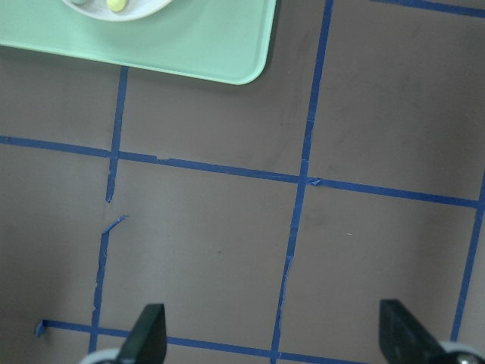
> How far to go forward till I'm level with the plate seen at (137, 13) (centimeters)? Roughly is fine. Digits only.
29
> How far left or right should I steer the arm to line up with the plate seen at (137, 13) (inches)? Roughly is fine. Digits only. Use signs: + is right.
-6
